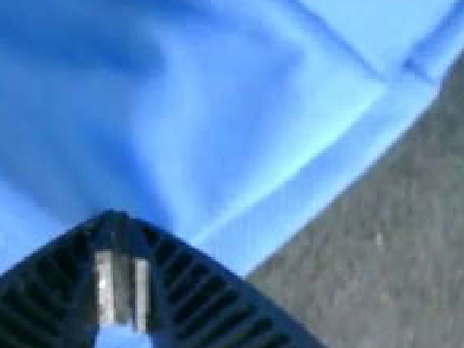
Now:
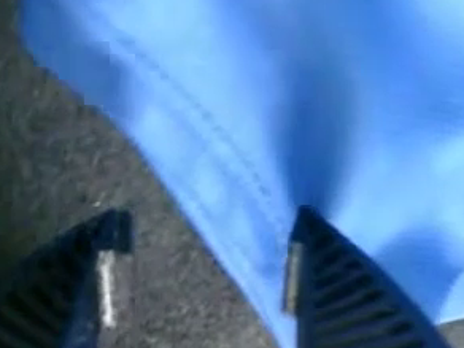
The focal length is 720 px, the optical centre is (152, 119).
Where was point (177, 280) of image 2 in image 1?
out of view
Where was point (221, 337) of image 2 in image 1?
out of view
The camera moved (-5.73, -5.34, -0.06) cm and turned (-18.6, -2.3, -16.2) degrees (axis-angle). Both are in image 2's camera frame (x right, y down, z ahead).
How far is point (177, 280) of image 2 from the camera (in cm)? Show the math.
In image 1: out of view, so can't triangulate
Estimated depth ≈ 17.5 cm
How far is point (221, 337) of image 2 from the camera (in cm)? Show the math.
In image 1: out of view, so can't triangulate
Estimated depth ≈ 18.3 cm
